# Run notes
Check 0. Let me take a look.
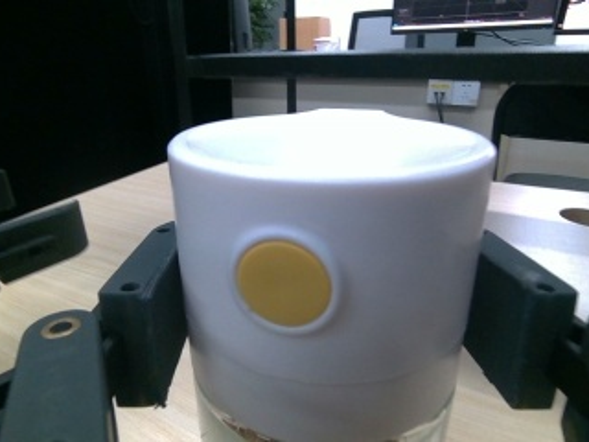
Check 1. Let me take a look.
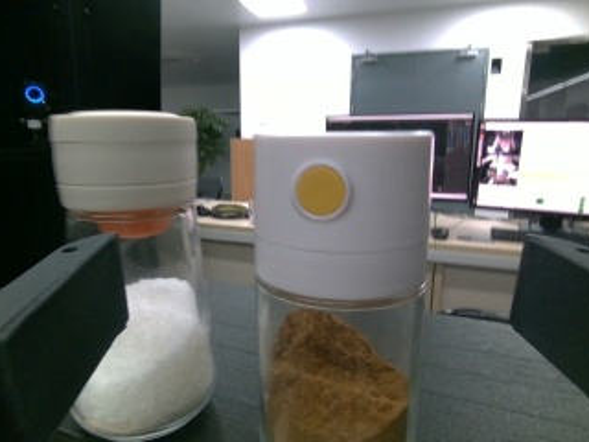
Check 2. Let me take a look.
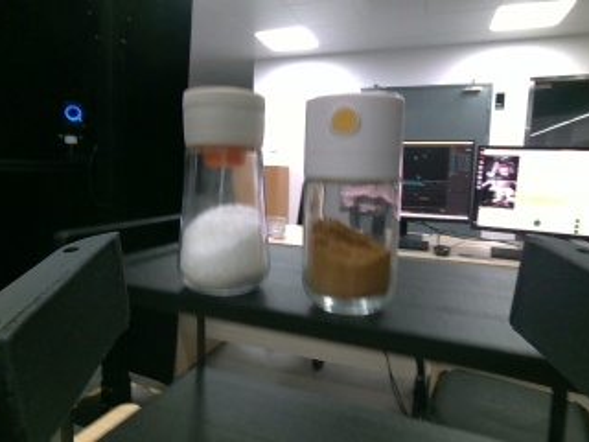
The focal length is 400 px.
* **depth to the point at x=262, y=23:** 140.3 in.
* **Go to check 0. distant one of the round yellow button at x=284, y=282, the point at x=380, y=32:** The point at x=380, y=32.
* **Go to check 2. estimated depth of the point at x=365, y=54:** 144.0 in.
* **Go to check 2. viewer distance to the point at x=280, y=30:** 140.3 in.
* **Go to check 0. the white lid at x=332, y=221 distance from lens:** 2.2 in.
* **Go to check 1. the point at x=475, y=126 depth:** 62.1 in.
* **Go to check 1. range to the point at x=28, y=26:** 51.4 in.
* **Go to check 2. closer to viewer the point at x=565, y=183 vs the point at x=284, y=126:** The point at x=565, y=183.
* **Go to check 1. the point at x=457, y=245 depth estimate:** 54.2 in.
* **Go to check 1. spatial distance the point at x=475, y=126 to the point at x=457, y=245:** 20.5 in.
